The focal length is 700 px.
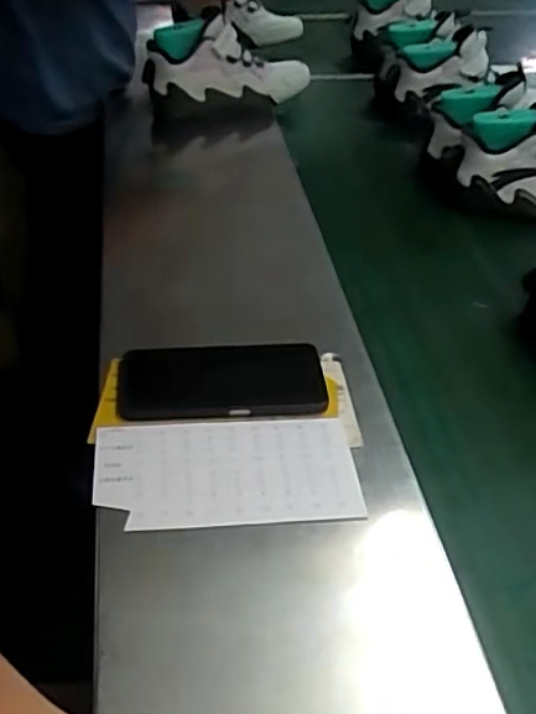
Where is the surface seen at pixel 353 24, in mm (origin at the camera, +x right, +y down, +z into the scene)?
(144, -570, 1231)

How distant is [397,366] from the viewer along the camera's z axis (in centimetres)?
67.0

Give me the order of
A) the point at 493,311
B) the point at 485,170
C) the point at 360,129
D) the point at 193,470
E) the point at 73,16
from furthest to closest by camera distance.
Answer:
1. the point at 360,129
2. the point at 73,16
3. the point at 485,170
4. the point at 493,311
5. the point at 193,470

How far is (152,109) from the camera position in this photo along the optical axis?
0.99 m

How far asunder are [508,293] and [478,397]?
166 mm

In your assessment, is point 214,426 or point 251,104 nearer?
point 214,426

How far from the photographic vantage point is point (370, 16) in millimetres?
1205

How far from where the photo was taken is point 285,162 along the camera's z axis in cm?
89.2

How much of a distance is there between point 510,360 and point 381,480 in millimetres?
229

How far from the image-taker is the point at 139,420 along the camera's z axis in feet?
1.80

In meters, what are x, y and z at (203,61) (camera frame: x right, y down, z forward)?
(-0.088, -0.398, 0.951)

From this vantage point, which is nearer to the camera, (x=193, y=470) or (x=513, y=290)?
(x=193, y=470)

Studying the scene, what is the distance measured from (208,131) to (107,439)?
610mm

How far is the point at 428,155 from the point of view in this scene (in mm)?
906

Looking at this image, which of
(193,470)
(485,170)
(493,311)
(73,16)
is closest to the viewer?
(193,470)

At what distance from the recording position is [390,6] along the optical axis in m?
1.19

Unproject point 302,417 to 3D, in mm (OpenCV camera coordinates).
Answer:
(27, 49, 560)

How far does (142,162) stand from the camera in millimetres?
955

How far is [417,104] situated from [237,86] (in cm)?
26.1

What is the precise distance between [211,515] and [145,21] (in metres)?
1.24

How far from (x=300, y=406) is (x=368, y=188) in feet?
1.62

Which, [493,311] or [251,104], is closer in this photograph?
[493,311]

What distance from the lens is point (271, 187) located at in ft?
2.83
